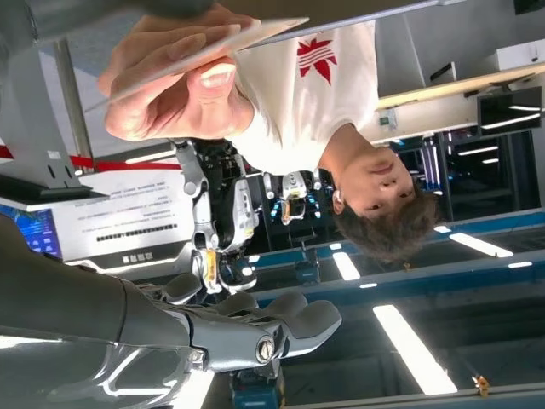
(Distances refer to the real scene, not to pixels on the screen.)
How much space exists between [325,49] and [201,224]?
1.262m

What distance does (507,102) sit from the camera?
264.7 centimetres

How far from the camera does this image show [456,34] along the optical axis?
261.9 centimetres

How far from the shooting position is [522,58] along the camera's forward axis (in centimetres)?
230.6

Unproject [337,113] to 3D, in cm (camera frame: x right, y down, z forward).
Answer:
(14.9, -21.1, 87.1)

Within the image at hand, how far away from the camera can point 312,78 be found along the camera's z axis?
33.42 inches

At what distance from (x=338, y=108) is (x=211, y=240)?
1214 mm

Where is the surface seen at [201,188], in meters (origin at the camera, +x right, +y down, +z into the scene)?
(-0.372, -0.081, 1.881)

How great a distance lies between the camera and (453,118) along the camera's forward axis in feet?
8.994

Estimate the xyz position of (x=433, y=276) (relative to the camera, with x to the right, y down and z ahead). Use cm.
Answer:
(158.4, 71.4, 375.6)

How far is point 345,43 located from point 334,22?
68.3 cm

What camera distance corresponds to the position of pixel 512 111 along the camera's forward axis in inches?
104.97

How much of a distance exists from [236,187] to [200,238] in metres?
0.348

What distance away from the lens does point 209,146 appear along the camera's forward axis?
2035mm

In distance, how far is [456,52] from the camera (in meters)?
2.628

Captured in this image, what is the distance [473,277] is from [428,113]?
6.014 ft

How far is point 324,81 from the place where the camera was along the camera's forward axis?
854 mm

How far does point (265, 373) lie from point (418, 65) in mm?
2281
